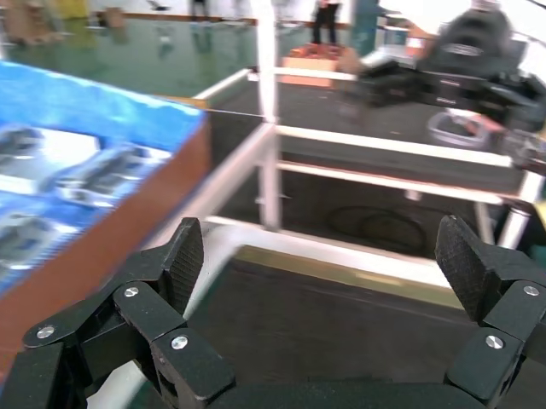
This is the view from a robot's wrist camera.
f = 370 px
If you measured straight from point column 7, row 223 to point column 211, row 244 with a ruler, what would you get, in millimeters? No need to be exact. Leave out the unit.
389

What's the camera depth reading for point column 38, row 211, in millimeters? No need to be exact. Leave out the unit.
404

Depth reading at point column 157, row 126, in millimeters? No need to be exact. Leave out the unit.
486

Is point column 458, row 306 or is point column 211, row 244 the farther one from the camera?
point column 211, row 244

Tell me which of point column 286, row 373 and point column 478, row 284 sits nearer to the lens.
point column 478, row 284

